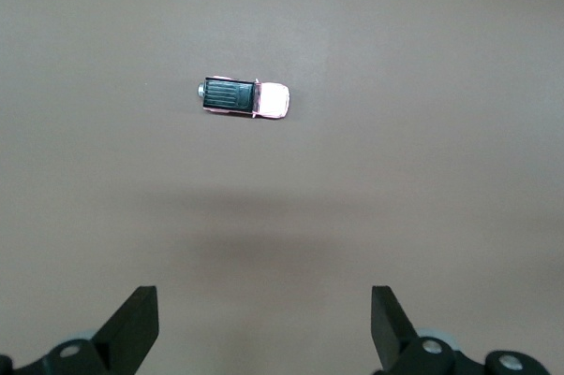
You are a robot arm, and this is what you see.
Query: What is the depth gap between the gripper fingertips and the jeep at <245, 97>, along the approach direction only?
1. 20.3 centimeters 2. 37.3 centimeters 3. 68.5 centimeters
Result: 2
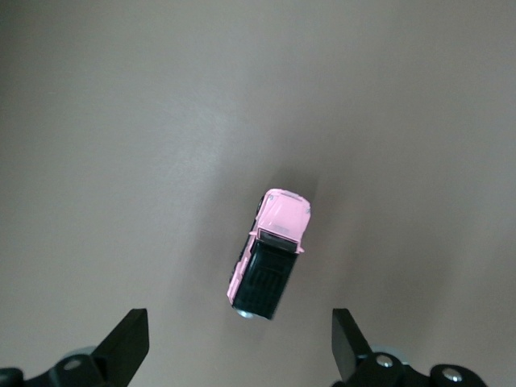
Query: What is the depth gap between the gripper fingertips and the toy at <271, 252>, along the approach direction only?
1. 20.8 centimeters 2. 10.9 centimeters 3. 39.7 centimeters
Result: 2
